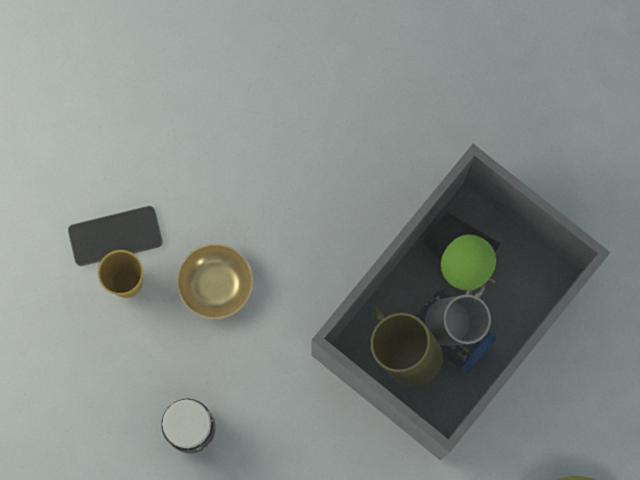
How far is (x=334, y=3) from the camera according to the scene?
10.788 feet

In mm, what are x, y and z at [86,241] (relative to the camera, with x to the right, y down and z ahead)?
(-369, 2, 3215)

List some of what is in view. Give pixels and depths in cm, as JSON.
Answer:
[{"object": "jar", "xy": [188, 426], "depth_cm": 306.8}, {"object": "phone", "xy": [115, 235], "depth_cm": 321.7}]

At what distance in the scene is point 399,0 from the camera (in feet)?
10.792

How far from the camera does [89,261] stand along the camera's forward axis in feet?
10.531

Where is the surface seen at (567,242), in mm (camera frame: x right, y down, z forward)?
(375, 4, 3081)

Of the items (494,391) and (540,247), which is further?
(540,247)

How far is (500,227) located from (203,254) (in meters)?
0.473

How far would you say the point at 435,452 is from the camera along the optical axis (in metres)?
3.112

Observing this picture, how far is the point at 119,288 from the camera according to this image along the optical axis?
320.7 cm

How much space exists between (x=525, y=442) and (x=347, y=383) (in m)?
0.293

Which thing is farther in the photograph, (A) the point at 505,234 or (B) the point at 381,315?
(A) the point at 505,234

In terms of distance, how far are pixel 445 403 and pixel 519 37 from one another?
604 millimetres

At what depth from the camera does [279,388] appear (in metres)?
3.187

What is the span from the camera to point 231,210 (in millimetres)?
3232

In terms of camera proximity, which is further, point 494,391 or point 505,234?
point 505,234

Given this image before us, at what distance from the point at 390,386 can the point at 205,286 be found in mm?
331

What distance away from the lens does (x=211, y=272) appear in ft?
10.539
